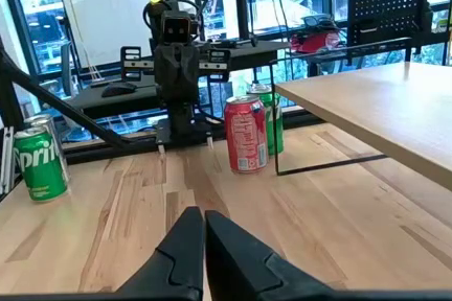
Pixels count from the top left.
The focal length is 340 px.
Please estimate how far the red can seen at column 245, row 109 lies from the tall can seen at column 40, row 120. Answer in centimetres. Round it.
36 cm
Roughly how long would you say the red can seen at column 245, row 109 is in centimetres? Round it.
13 cm
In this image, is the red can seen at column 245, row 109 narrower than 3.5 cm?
no
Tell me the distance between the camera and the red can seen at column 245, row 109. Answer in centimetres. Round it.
53 cm
